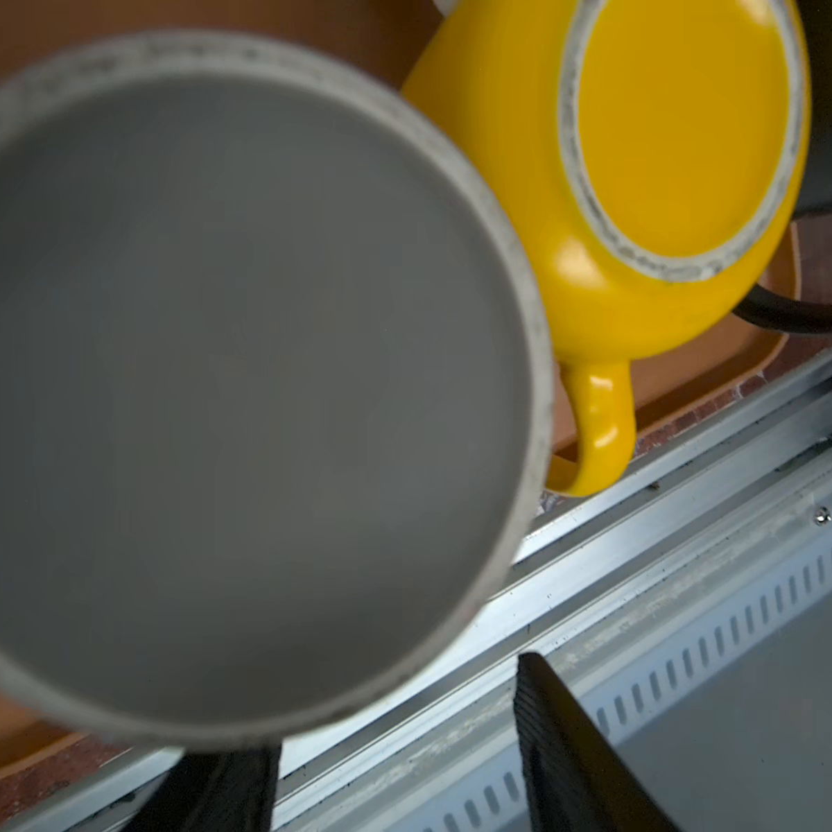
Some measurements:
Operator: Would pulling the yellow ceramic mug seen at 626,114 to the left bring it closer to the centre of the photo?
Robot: Yes.
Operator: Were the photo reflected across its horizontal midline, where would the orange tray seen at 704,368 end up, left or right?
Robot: Right.
